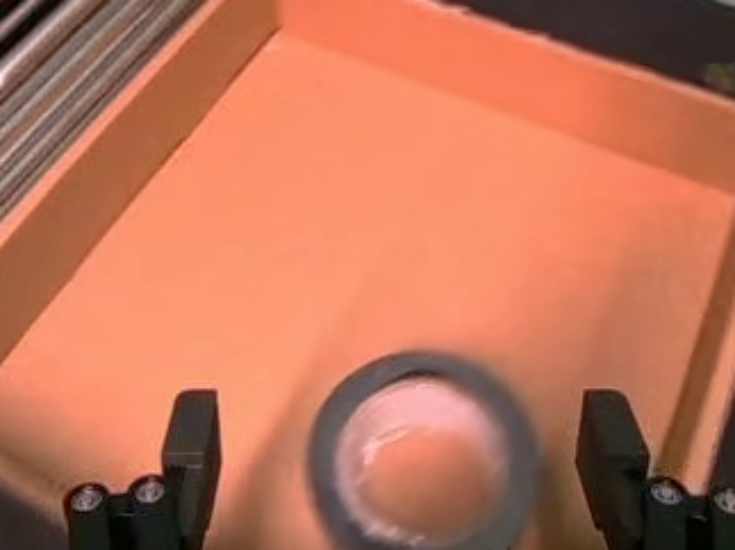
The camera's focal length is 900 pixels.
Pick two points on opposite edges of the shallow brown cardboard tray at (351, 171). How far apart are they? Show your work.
Actual span ~ 20.1 cm
Opposite edges: (19, 207), (717, 436)
Span in pixels = sqrt((717 - 19)**2 + (436 - 207)**2) = 735 px
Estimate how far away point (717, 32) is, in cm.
36.1
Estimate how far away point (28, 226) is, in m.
0.264
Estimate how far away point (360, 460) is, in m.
0.245
